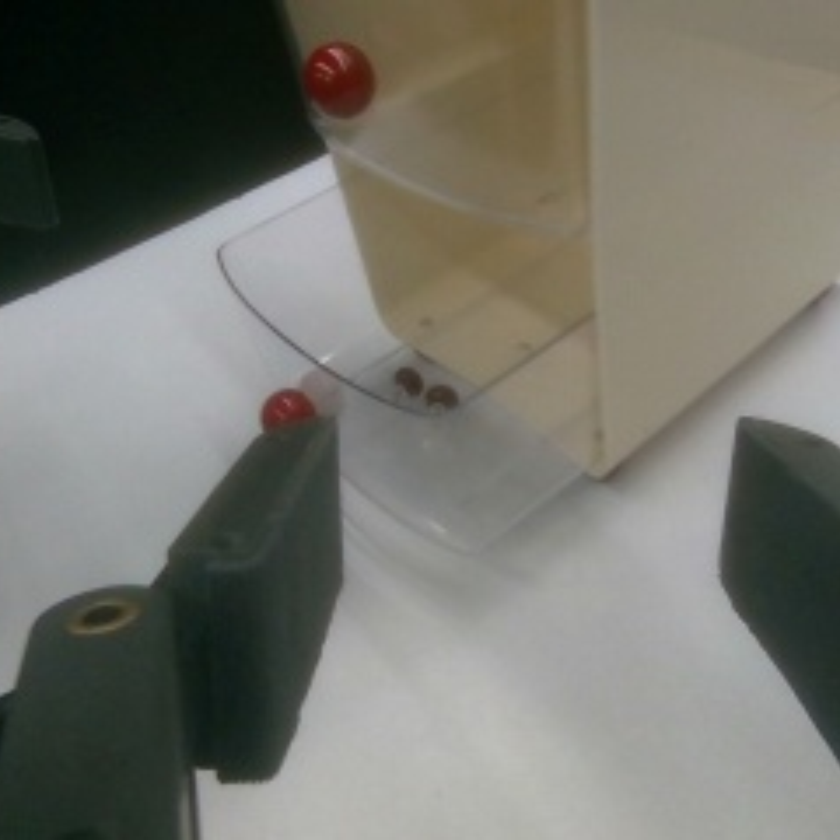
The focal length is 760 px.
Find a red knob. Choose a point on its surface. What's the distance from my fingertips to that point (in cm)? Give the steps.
Where the fingertips would meet: pixel (524, 464), depth ≈ 11.2 cm
Red knob: pixel (337, 78), depth ≈ 17.9 cm
Ahead = object depth - fingertip depth = 17.9 - 11.2 = 6.7 cm
Right of the fingertips ≈ -3.9 cm
Down from the fingertips ≈ -8.7 cm
Distance = √(ahead² + right² + down²) = √(6.7² + (-3.9)² + (-8.7)²) = 11.7 cm
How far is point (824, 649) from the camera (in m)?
0.079
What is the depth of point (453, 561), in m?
0.244
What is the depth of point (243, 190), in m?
0.464
